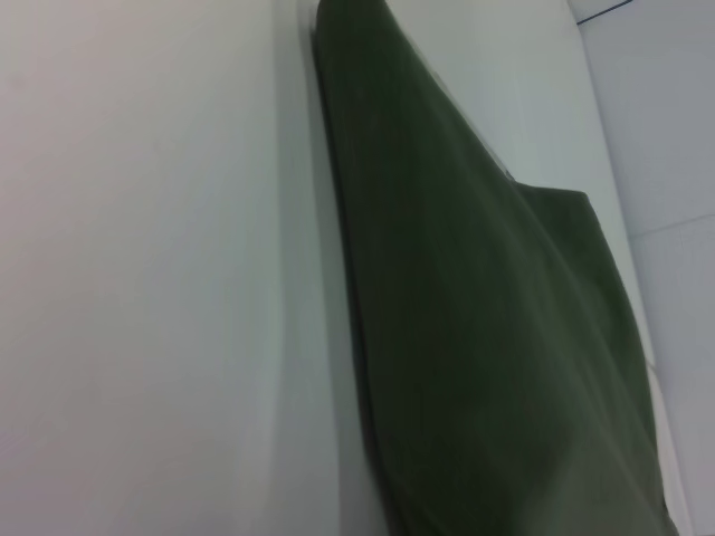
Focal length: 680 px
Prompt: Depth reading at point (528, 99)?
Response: 0.583 m

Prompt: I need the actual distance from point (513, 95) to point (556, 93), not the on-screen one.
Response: 0.199 m

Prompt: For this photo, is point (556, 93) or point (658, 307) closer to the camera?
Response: point (556, 93)

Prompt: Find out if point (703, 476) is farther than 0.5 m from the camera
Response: yes

